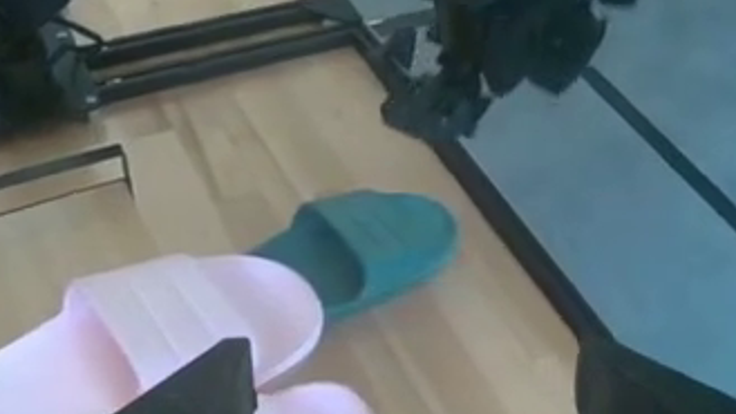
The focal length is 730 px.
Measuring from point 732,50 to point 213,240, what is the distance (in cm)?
243.0

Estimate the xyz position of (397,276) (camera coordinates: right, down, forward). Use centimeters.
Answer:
(2.5, 5.9, 61.8)

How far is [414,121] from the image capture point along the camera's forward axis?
19.91 inches

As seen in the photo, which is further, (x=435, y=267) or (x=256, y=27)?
(x=256, y=27)

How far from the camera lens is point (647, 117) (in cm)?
225.0

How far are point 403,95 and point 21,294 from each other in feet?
0.92

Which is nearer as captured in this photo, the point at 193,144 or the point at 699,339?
the point at 193,144

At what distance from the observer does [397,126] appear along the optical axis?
514 millimetres

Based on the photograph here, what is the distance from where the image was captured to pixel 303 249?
0.64 meters

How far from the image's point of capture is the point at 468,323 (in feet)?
2.15

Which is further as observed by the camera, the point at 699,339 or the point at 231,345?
the point at 699,339

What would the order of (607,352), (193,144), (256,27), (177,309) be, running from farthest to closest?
(256,27) → (193,144) → (177,309) → (607,352)

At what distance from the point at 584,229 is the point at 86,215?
160.7cm

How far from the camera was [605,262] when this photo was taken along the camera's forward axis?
1839 millimetres

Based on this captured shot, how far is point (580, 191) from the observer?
1996mm

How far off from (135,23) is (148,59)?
0.07 metres

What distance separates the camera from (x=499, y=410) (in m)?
0.60

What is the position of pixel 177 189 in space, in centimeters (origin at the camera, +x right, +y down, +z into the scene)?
(-18.4, -1.7, 70.8)

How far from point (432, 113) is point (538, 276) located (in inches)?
10.30

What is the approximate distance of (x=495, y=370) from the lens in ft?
2.06

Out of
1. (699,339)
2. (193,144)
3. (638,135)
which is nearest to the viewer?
(193,144)

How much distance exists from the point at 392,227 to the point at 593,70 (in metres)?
1.92

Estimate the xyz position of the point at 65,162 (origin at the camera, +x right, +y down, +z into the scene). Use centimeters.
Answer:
(-20.9, -3.1, 50.5)
